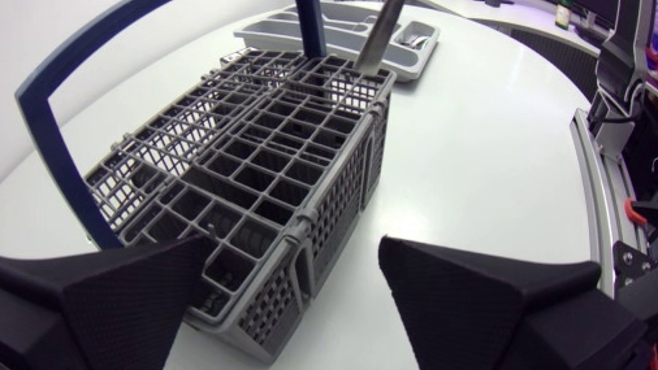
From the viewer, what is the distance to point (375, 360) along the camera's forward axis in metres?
0.187

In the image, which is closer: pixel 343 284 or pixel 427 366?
pixel 427 366

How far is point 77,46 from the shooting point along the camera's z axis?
63 mm

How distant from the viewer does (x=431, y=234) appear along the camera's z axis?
0.260 metres

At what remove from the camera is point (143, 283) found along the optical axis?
6.0 cm

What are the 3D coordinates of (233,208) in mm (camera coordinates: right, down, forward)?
(-44, 11, 131)

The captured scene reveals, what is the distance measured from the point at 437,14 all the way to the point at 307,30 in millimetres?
767

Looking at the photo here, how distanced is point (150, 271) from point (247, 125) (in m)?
0.125

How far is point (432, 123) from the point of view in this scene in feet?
1.220

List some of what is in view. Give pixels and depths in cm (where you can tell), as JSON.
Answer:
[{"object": "tray", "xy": [342, 30]}, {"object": "basket", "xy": [265, 153], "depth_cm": 16.0}]

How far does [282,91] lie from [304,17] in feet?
0.229

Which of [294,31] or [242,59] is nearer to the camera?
[242,59]

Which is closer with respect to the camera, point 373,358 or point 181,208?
point 181,208

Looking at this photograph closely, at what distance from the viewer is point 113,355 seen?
4.5cm

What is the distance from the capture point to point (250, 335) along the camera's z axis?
4.75 inches

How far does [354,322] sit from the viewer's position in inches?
8.20

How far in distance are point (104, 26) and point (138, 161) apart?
0.335ft

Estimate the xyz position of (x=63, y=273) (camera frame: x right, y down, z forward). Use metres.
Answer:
(-0.052, 0.019, 0.039)
